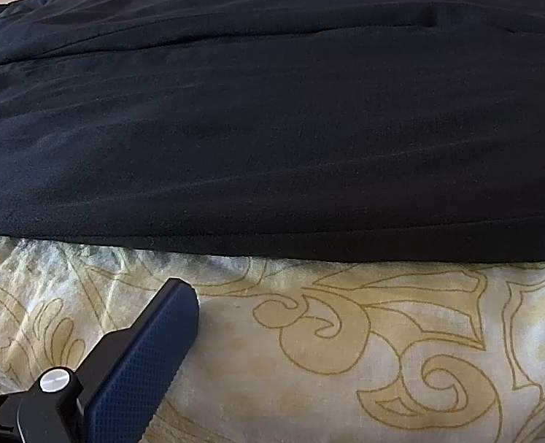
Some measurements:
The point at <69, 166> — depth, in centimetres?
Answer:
The depth is 18.1 cm.
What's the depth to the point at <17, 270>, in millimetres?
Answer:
I'd estimate 144 mm.
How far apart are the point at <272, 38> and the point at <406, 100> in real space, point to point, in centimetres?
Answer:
They're about 10.4 cm apart.
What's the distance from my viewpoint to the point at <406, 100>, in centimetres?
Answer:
17.0 cm from the camera.
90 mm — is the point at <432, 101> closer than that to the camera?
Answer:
no
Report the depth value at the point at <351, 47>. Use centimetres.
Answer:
The camera is 21.6 cm from the point at <351, 47>.
